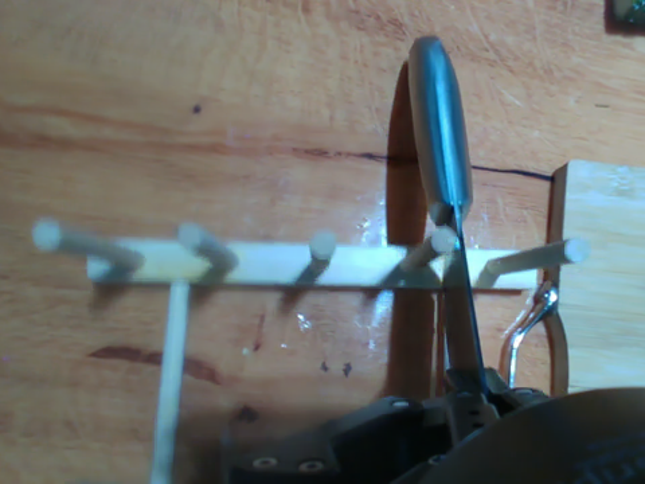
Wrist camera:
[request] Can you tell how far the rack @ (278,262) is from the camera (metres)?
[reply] Along the camera's viewing axis, the rack @ (278,262) is 0.292 metres out.
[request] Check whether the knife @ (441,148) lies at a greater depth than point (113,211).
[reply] Nope
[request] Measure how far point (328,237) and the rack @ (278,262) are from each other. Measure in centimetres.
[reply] In the real scene, point (328,237) and the rack @ (278,262) are separated by 2.9 centimetres, point to point.
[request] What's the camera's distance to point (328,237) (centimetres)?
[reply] Measured from the camera, point (328,237) is 28.0 centimetres away.
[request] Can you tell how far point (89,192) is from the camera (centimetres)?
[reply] The distance from the camera to point (89,192) is 31.1 centimetres.
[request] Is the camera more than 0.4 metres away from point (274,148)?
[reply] Nope
